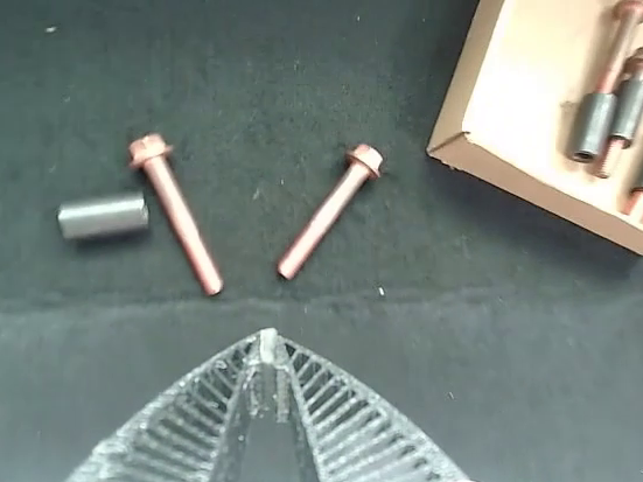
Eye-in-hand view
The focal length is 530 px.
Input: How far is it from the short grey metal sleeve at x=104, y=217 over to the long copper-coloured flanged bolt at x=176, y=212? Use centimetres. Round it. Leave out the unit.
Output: 3
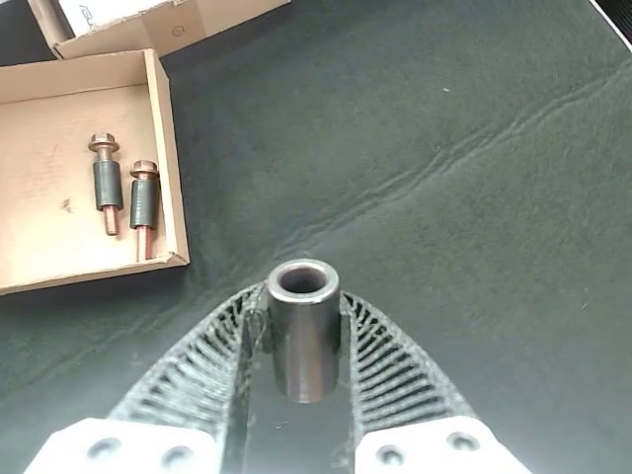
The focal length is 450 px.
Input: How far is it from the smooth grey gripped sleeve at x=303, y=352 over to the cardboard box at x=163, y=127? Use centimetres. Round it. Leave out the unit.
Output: 24
